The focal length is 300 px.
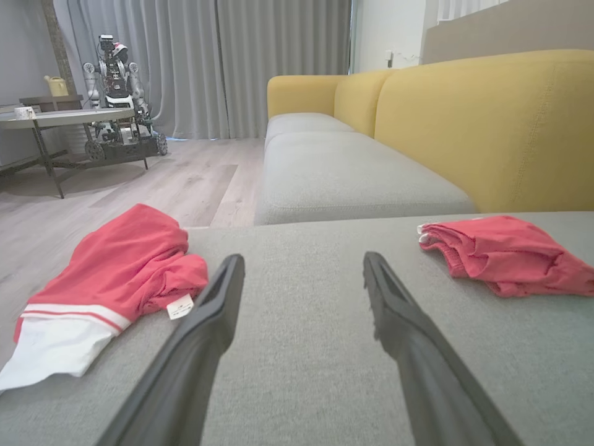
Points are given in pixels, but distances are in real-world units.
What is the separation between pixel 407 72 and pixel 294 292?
54.52 inches

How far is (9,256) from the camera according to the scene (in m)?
1.22

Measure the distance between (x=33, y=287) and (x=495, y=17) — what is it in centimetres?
199.7

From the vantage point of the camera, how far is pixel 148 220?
395 millimetres

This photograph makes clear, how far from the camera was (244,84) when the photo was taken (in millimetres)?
3651

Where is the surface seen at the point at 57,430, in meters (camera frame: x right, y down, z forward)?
(-0.184, 0.159, 0.218)

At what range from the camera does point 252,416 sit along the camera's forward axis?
0.732 ft

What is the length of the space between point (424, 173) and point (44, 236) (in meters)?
1.63

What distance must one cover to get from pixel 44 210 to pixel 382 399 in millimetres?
2080

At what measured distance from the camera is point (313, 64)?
11.811 ft

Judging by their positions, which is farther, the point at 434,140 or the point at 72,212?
the point at 72,212

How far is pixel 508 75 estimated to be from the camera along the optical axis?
2.381 ft

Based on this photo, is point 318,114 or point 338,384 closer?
point 338,384

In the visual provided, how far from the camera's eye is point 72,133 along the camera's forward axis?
2938 millimetres

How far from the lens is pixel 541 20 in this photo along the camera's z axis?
0.95m

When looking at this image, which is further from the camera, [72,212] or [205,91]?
[205,91]

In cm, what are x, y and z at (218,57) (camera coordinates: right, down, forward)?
(-89.7, -188.3, 351.9)

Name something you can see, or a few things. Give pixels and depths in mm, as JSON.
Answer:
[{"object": "folded red garment", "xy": [508, 253], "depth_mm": 313}, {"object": "low table", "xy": [60, 118], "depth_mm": 1769}, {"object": "yellow-backed sofa", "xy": [500, 124], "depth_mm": 729}]
